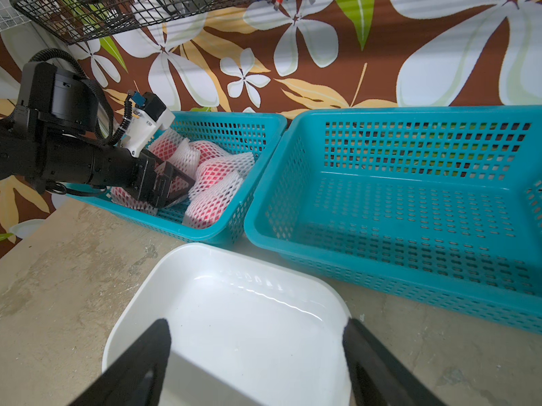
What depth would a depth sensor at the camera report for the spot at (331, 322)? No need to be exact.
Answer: ~25 cm
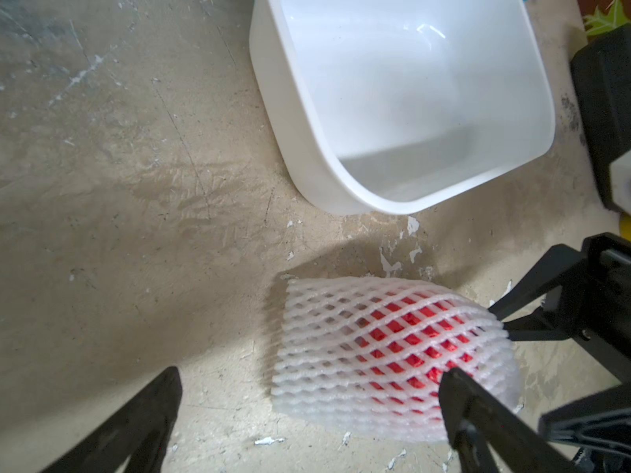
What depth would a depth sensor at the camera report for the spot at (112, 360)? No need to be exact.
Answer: ~13 cm
